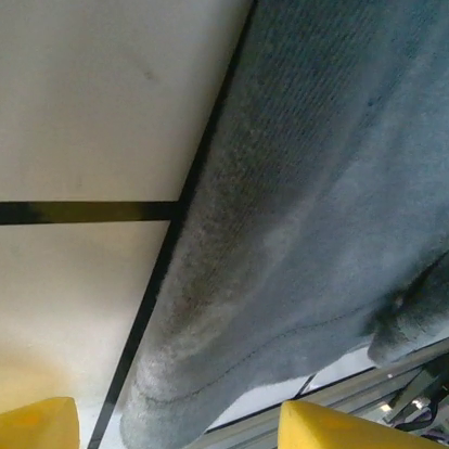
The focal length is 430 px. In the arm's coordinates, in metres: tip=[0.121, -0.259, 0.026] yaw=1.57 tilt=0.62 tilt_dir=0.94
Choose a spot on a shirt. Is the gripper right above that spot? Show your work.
Shirt: at (347, 195)
Where the gripper would land: (160, 391)
Gap right in the picture ≈ 0.046 m
Gap up in the picture ≈ 0.037 m
Picture right, in the arm's axes = (cos(yaw), sin(yaw)) = (cos(1.57), sin(1.57)) = (0.001, 1.000)
Picture up, in the arm's axes = (-sin(yaw), cos(yaw)) = (-1.000, 0.001)
Move = gap right × picture right + gap up × picture up = 0.046 × (0.001, 1.000) + 0.037 × (-1.000, 0.001) = (-0.037, 0.046) m
Goal = tip + move = (0.121, -0.259) + (-0.037, 0.046) = (0.084, -0.213) m
Length of the move = √((-0.037)² + 0.046²) = 0.059 m
Lined up (within 0.02 m)? 0.059 ≥ 0.02, so no
